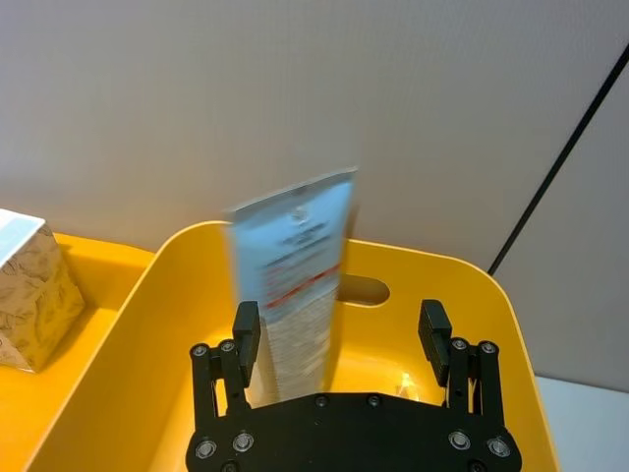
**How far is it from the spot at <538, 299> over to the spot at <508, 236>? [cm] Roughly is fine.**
Between the spot at <538, 299> and the spot at <508, 236>, the distance is 6 cm.

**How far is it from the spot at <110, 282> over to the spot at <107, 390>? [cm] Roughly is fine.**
Between the spot at <110, 282> and the spot at <107, 390>, the distance is 12 cm.

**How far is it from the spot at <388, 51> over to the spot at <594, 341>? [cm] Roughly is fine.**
Between the spot at <388, 51> and the spot at <594, 341>, the distance is 25 cm.

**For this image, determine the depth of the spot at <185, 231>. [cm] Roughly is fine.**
The spot at <185, 231> has a depth from the camera of 23 cm.

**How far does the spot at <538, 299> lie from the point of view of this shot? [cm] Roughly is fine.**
The depth of the spot at <538, 299> is 25 cm.

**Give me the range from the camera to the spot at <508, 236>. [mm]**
Measured from the camera, the spot at <508, 236> is 223 mm away.

